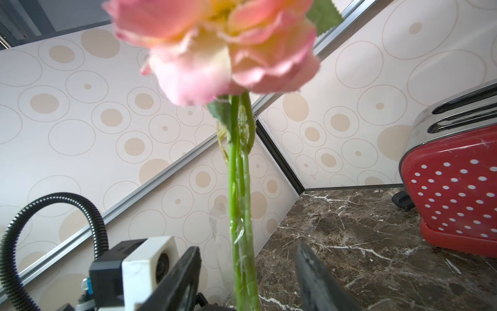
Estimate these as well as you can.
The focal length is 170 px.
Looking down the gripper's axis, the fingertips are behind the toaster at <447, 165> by 5.9 in.
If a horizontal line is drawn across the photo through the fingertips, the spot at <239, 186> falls above it.
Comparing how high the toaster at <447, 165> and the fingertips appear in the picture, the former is higher.
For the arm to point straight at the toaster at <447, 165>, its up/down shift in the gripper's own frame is 1.3 in down.
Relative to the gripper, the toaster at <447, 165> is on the right.
